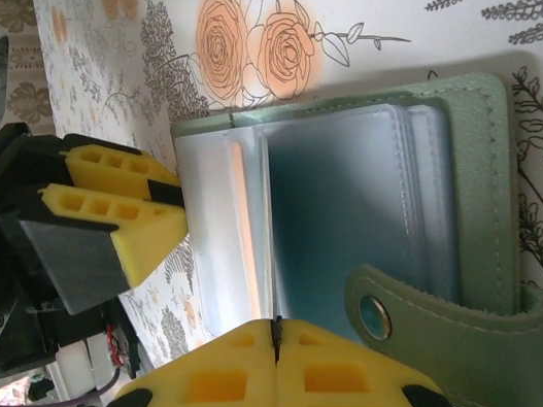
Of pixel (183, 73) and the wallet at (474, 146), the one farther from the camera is pixel (183, 73).
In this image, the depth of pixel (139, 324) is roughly 39.6 centimetres.
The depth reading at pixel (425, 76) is 8.5 centimetres.
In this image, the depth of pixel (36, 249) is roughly 15.9 centimetres.
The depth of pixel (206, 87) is 16.8 centimetres.
